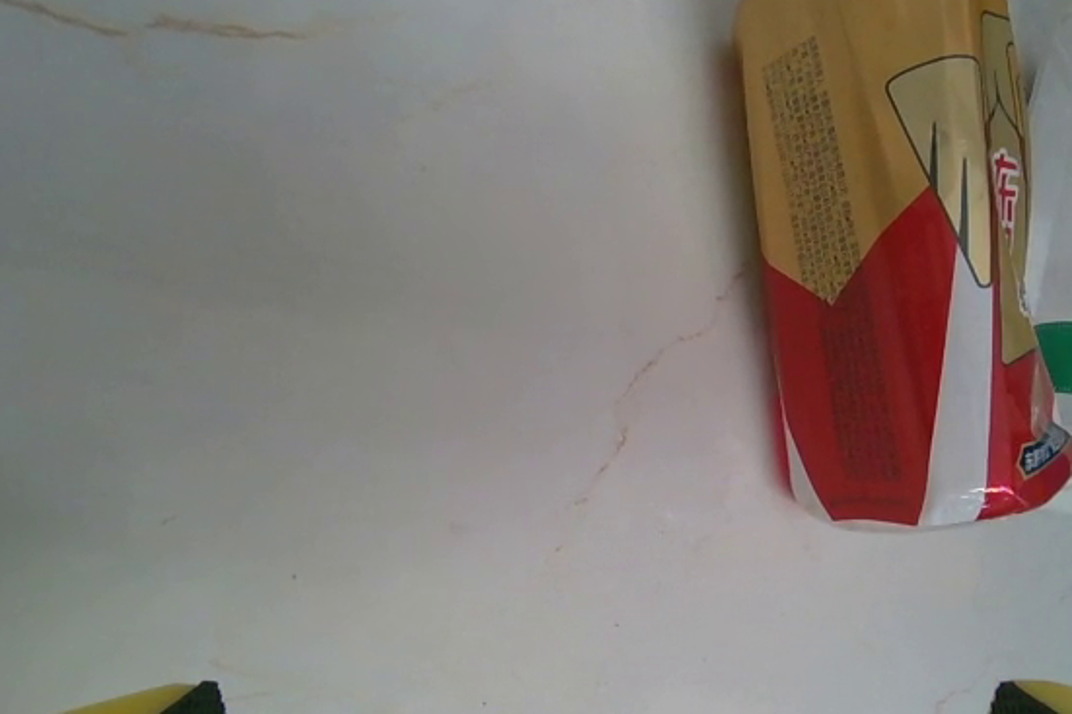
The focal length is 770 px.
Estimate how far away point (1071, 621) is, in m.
0.32
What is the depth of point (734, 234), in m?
0.21
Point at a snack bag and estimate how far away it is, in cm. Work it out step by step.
Pixel: (884, 96)
Edge pixels: (766, 262), (1027, 224)
Size in pixels = √((1027 - 766)² + (262 - 224)²) = 264 px
True size ≈ 6.3 cm
Distance from the camera = focal length × true size / size in pixels = 770 × 6.3 / 264 = 18.4 cm
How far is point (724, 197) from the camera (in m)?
0.21
